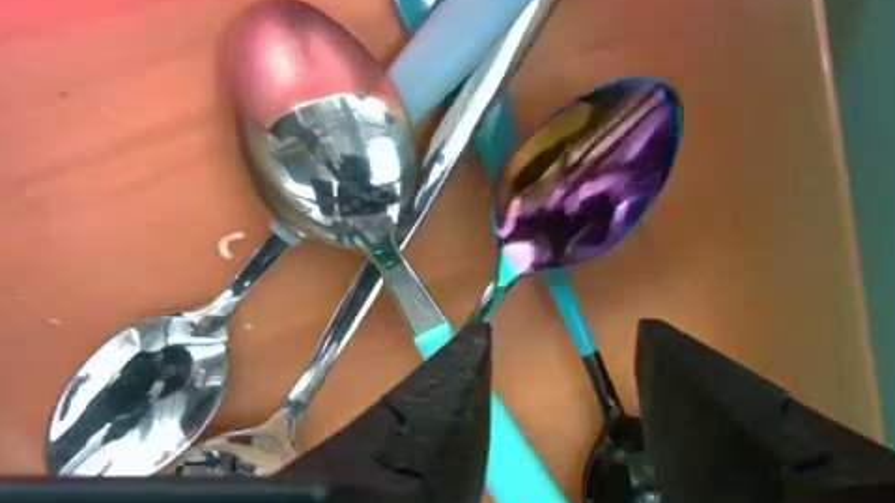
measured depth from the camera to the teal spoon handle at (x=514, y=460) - 0.17 m
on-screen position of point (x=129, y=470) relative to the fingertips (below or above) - below
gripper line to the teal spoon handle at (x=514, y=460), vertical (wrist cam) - down 0.06 m
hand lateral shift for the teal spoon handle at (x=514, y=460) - left 0.01 m
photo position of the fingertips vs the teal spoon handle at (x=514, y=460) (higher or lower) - higher
